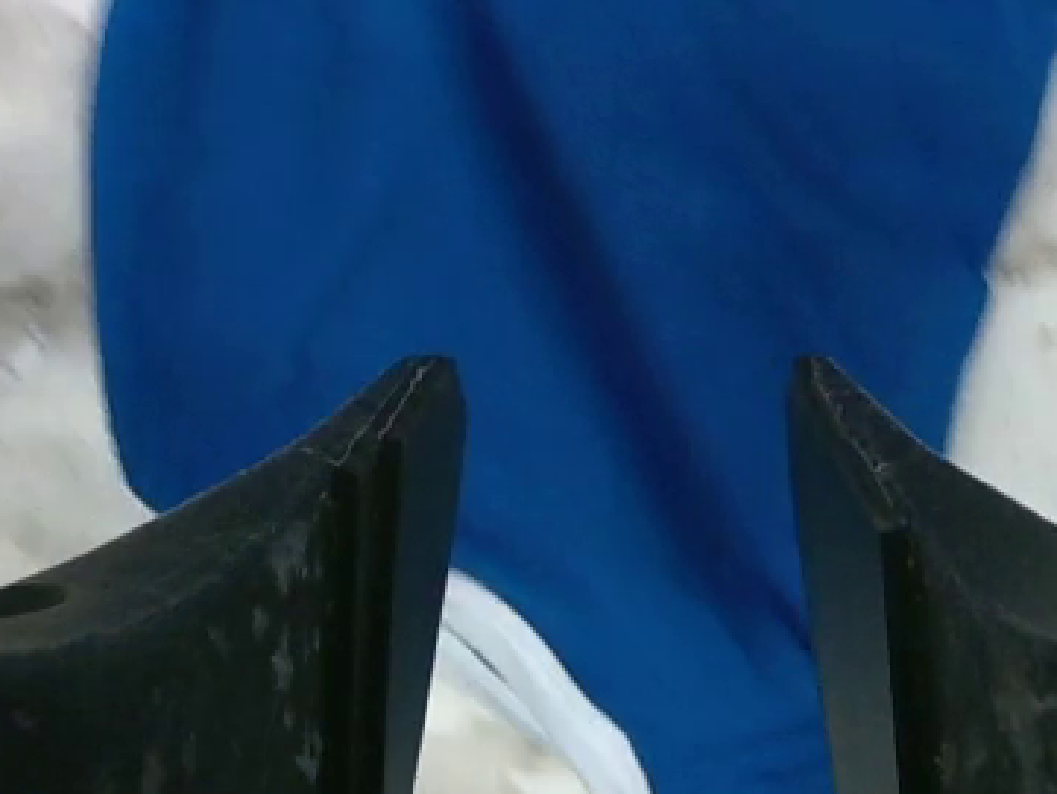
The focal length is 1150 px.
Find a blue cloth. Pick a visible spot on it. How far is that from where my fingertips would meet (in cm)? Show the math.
Where the fingertips would meet: pixel (622, 387), depth ≈ 14.9 cm
Blue cloth: pixel (584, 39), depth ≈ 19.9 cm
Forward = object depth − fingertip depth = 19.9 − 14.9 = 5.0 cm
Right of the fingertips ≈ -0.9 cm
Down from the fingertips ≈ -5.4 cm
Total distance = √(forward² + right² + down²) = √(5.0² + (-0.9)² + (-5.4)²) = 7.4 cm
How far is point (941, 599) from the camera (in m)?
0.072
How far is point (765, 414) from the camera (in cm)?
21.5
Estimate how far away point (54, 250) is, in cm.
26.1
